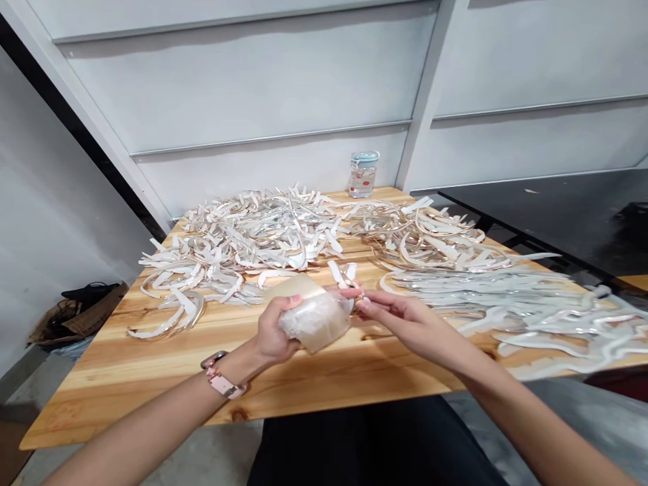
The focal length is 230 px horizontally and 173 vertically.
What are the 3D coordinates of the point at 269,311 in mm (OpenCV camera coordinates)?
(-56, 92, 220)

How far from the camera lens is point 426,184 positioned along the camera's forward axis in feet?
2.949

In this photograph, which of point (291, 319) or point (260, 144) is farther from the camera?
point (260, 144)

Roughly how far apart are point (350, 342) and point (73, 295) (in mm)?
1503

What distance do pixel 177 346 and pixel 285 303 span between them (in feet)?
0.762

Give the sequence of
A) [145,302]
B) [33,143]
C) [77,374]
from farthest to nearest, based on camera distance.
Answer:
[33,143], [145,302], [77,374]

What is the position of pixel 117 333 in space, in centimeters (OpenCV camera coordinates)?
(-33.7, 19.9, 31.6)

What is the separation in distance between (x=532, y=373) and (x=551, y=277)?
0.225 metres

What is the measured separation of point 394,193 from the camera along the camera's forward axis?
0.852m

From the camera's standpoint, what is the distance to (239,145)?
2.280ft

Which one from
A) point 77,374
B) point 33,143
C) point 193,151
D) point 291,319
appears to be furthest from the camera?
point 33,143

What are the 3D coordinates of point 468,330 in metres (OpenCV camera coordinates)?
(0.194, 0.162, 0.351)

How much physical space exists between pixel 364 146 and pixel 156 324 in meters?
0.866

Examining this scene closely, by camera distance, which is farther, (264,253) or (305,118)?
(305,118)

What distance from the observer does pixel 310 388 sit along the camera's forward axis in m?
0.268

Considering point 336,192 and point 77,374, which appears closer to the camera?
point 77,374

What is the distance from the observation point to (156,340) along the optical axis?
31.0cm

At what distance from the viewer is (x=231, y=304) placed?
14.89 inches

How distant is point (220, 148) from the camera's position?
2.231 ft

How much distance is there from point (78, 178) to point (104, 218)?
0.264 m

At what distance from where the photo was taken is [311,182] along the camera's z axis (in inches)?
32.38

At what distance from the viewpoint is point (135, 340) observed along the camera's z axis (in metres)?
0.308

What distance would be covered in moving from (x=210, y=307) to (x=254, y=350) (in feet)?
0.598
